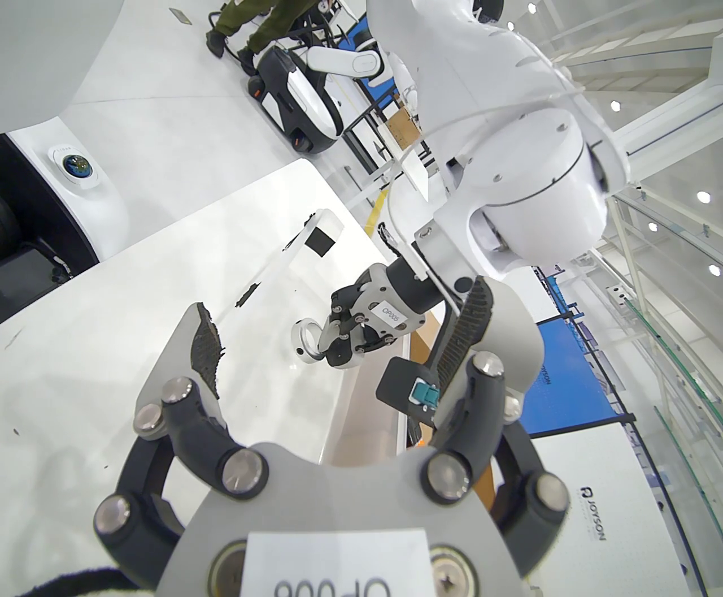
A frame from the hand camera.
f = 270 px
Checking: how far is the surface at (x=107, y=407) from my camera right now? 17.6 cm.
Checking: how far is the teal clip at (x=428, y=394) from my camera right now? 17.3 cm.
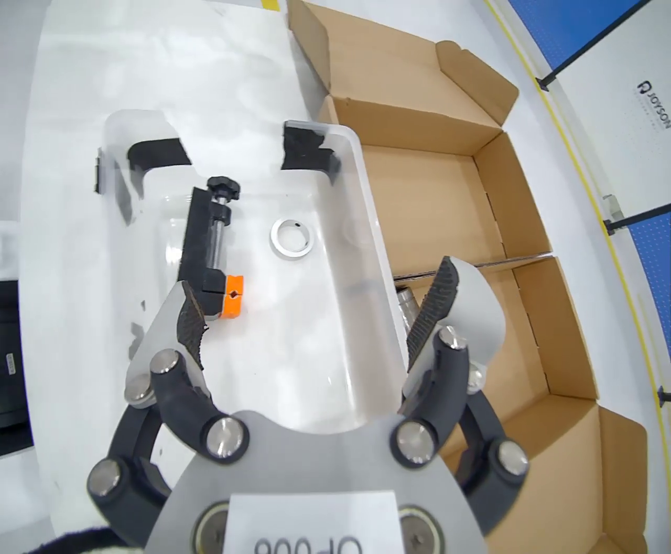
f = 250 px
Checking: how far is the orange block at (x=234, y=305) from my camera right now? 20.0 cm.
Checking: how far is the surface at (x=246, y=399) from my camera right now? 23.3 cm.
